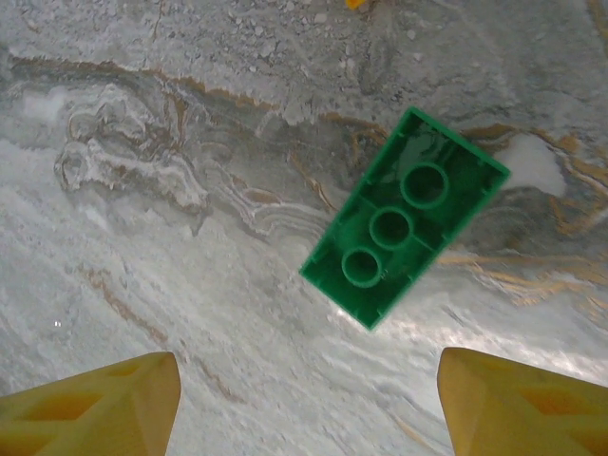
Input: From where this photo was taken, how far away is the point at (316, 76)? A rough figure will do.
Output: Depth: 0.13 metres.
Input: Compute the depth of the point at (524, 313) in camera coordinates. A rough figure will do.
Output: 0.12 metres or so.
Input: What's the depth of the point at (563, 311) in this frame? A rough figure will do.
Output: Estimated at 0.12 metres.
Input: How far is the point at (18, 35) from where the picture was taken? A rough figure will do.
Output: The depth is 0.19 metres.
